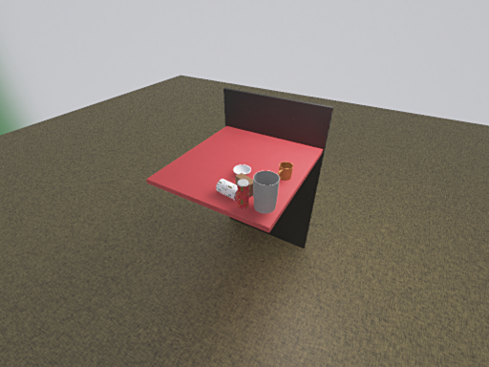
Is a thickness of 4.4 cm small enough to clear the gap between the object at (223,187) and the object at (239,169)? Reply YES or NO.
YES
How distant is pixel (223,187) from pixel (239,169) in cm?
About 22.9 cm
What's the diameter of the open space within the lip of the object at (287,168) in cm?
About 6.9 cm
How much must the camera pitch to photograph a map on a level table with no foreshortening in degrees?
About 54 deg
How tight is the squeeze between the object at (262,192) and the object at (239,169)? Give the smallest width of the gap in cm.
About 17.7 cm
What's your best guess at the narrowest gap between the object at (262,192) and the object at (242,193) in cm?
About 1.7 cm
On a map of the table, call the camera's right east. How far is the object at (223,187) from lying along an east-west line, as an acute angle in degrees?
About 38 deg
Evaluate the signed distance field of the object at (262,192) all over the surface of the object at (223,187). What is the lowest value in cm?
About 6.8 cm
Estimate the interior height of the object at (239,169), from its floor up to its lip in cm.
About 3.0 cm
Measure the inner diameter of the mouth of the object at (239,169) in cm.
About 8.8 cm
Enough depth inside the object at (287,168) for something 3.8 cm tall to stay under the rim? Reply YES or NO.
YES
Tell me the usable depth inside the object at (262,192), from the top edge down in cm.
About 15.4 cm
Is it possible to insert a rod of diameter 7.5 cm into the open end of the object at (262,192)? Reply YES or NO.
YES
